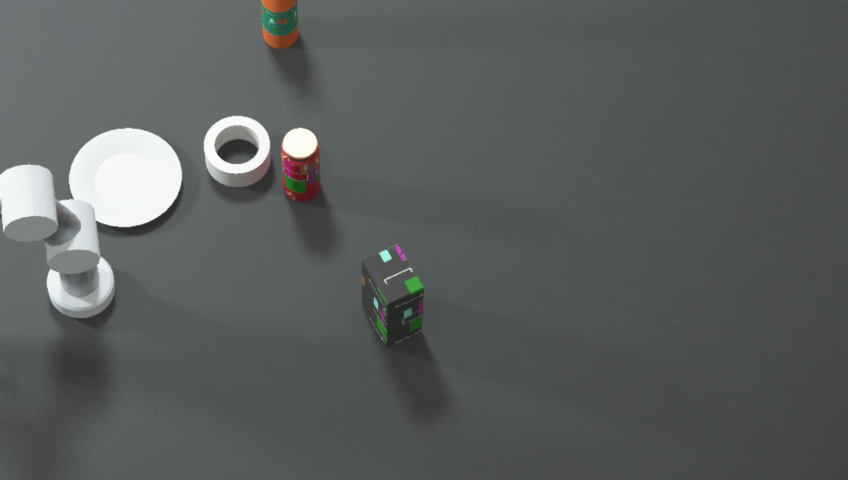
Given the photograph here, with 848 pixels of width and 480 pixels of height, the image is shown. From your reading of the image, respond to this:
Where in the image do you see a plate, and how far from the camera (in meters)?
(126, 176), 4.480 meters

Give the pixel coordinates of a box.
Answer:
(392, 295)

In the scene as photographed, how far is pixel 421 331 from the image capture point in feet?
14.313

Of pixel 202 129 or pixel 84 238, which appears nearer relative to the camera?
pixel 84 238

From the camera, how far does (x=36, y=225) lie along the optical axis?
407.6 centimetres

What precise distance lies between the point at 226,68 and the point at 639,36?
714mm

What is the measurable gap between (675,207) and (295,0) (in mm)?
726

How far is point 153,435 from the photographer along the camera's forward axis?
426.9 cm

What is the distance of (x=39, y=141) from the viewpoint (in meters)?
4.512

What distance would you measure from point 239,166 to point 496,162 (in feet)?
1.422

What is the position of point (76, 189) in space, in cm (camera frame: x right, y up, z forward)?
(-57.7, 8.4, 445.4)

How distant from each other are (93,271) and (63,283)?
0.059 metres

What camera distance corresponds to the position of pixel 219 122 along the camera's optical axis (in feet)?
14.700

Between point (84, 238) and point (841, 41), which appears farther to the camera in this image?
point (841, 41)

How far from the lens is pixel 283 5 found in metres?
4.487

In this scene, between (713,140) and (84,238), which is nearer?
(84,238)

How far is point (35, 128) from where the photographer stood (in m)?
4.523

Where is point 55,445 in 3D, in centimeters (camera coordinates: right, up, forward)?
(-58.5, -32.6, 425.8)

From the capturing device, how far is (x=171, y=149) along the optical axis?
4491 mm
